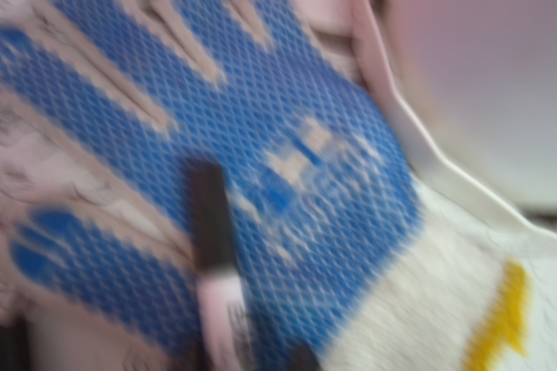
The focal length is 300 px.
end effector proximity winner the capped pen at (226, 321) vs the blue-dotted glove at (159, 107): The capped pen
